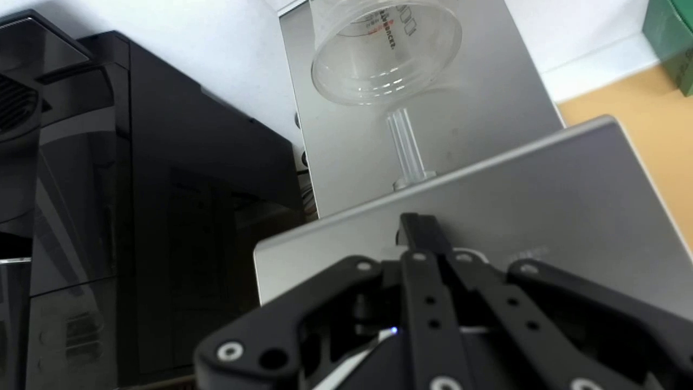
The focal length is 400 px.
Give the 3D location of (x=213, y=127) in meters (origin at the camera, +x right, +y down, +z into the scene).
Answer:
(-0.156, -0.081, 0.459)

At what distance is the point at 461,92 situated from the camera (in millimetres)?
282

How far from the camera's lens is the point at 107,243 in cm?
30.2

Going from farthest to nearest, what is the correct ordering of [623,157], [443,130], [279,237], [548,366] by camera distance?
1. [443,130]
2. [279,237]
3. [623,157]
4. [548,366]

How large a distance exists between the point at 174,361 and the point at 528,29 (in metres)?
0.529

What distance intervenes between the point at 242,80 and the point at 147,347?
1.010 feet

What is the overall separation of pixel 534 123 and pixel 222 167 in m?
0.325

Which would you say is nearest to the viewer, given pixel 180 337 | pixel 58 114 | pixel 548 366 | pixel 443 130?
pixel 548 366

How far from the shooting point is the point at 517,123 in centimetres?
26.0

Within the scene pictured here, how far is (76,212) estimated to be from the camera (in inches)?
12.26

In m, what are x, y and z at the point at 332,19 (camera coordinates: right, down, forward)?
(-0.009, -0.103, 0.231)

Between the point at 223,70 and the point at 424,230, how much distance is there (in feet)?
1.240

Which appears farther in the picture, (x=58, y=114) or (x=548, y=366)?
(x=58, y=114)

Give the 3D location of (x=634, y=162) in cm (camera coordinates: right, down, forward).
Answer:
(10.8, -1.3, 15.0)

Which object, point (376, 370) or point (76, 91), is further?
point (76, 91)

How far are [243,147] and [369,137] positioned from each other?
24.7cm

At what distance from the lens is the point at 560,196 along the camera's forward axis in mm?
159

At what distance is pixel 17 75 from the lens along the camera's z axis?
35.0 cm

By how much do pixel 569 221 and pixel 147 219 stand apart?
306 mm

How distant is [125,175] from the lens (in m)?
0.329

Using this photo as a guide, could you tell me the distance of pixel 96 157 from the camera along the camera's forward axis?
330mm

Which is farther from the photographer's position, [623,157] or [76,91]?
[76,91]

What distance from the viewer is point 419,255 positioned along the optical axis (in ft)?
0.419
